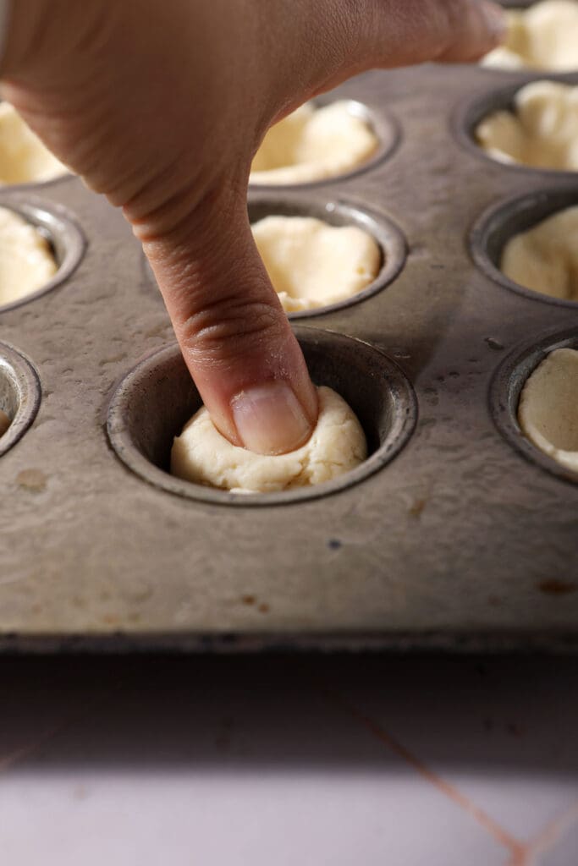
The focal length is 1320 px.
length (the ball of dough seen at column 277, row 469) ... 3.0 cm
